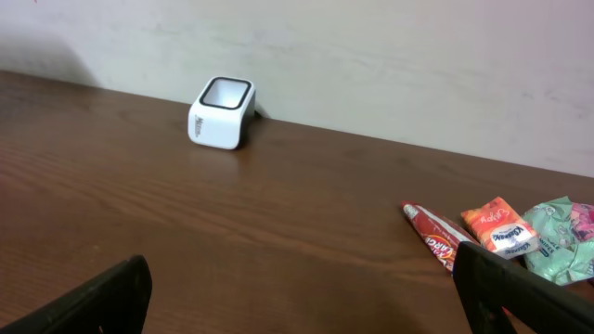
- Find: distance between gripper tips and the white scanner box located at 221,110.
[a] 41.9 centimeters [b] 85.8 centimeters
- [a] 41.9 centimeters
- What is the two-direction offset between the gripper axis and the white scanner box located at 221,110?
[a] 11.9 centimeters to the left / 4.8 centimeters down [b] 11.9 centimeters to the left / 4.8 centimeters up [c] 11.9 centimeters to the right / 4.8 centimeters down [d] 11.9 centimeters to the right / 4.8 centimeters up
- [a] 11.9 centimeters to the left / 4.8 centimeters down
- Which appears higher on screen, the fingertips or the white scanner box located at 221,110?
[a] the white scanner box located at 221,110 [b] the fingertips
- [a] the white scanner box located at 221,110
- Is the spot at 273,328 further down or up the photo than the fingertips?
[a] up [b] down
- [b] down
